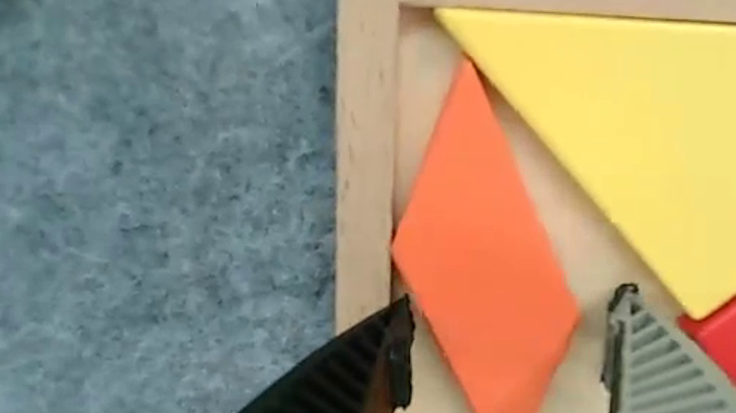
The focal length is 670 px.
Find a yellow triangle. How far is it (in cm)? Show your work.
Location: (711, 148)
Edge pixels: (665, 286), (681, 23)
Size in pixels = sqrt((681 - 665)^2 + (286 - 23)^2) = 263 px
Real size: about 4.3 cm
Distance from the camera = focal length * real size / size in pixels = 670 * 4.3 / 263 = 11.0 cm
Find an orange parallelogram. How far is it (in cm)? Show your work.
Location: (482, 253)
Edge pixels: (410, 293), (545, 235)
Size in pixels = sqrt((545 - 410)^2 + (293 - 235)^2) = 147 px
Real size: about 2.6 cm
Distance from the camera = focal length * real size / size in pixels = 670 * 2.6 / 147 = 11.9 cm
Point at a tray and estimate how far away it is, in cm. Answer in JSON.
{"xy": [363, 133], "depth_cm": 11.1}
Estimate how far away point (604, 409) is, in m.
0.13
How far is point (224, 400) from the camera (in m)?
0.13
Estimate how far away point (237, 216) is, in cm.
12.2
